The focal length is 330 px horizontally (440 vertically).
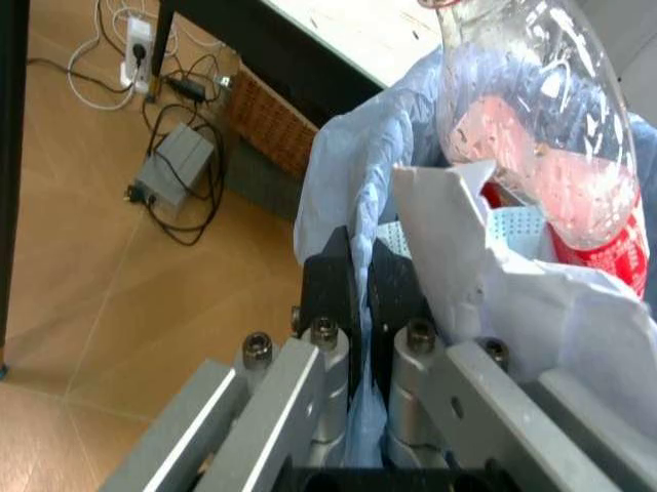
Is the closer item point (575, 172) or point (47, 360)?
point (575, 172)

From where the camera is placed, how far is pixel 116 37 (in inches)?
46.58

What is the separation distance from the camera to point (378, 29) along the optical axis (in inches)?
11.61

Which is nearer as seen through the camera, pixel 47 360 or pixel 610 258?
pixel 610 258

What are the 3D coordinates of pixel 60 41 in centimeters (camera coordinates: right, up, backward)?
(-85.6, 49.7, -106.1)

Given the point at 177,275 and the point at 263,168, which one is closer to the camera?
the point at 177,275

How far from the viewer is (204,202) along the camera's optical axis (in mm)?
1061

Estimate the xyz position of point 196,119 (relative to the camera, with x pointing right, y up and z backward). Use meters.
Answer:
(-0.470, 0.349, -1.201)

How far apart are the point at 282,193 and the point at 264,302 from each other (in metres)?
0.308

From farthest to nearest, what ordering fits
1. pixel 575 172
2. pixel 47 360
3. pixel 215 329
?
pixel 215 329
pixel 47 360
pixel 575 172

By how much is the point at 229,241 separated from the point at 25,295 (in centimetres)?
48.8

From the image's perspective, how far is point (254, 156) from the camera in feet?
3.648

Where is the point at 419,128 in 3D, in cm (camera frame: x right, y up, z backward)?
(3.9, 3.7, -13.8)

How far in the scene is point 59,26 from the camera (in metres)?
1.083

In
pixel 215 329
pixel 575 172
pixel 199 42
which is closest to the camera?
pixel 575 172

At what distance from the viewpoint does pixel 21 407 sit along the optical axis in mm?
648

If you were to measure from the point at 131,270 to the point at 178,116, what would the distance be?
1.620 feet

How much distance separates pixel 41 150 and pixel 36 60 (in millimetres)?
268

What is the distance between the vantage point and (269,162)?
112.7 centimetres

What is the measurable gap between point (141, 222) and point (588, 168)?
1.023 metres

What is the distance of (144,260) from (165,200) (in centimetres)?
15.4

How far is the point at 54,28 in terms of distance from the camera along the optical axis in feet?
3.521

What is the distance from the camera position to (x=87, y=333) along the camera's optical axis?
75.3cm
